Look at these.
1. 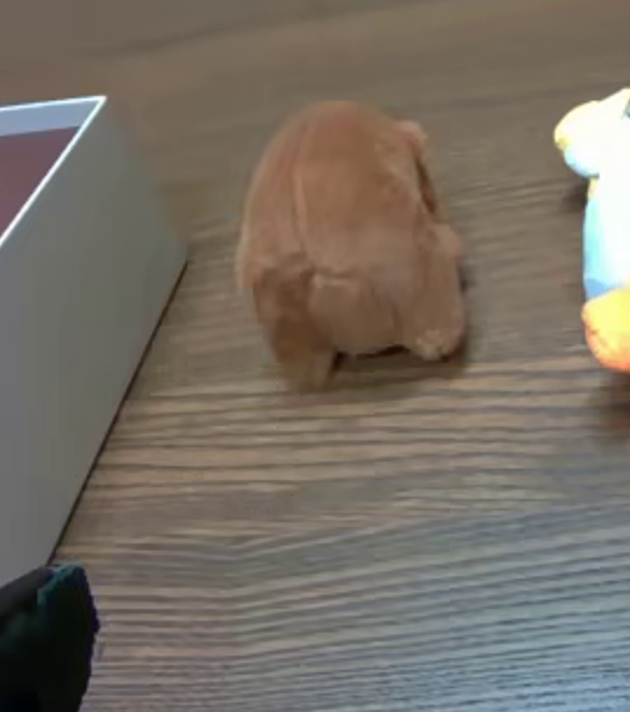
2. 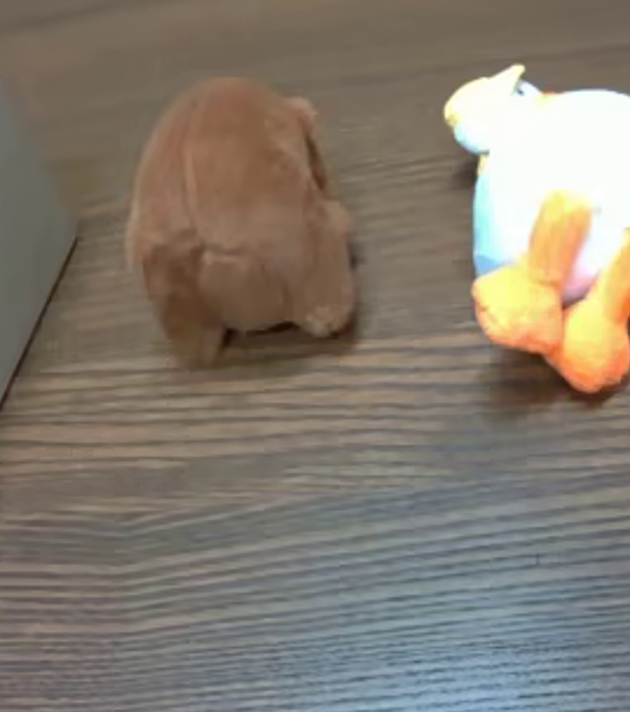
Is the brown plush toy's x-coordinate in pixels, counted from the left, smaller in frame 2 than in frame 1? Yes
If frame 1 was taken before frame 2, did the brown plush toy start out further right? Yes
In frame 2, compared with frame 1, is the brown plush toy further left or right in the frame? Left
